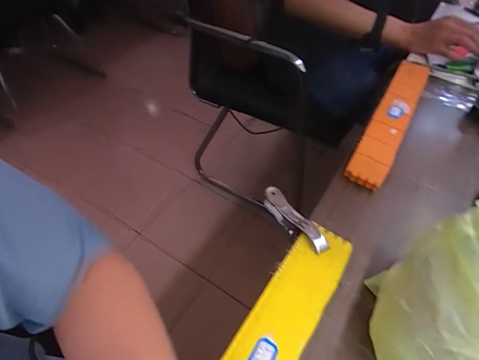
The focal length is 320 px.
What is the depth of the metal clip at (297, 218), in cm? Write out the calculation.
Edges: (267, 187), (326, 249)
Physical size ≈ 10.8 cm
Size in pixels = sqrt((326 - 267)^2 + (249 - 187)^2) = 86 px
Distance from the camera = focal length * physical size / size in pixels = 320 * 10.8 / 86 = 40.2 cm
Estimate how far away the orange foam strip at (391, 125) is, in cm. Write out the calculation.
Edges: (419, 64), (359, 185)
Physical size ≈ 22.3 cm
Size in pixels = sqrt((419 - 359)^2 + (185 - 64)^2) = 135 px
Distance from the camera = focal length * physical size / size in pixels = 320 * 22.3 / 135 = 52.9 cm
